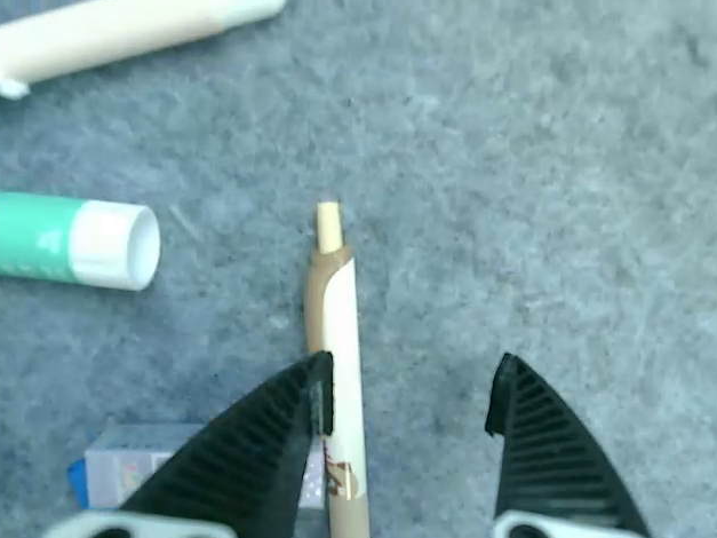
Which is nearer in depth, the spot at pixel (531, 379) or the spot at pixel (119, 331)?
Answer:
spot at pixel (531, 379)
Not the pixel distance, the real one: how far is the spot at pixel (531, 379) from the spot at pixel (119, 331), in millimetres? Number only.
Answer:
104
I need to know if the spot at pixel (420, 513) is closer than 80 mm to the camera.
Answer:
no
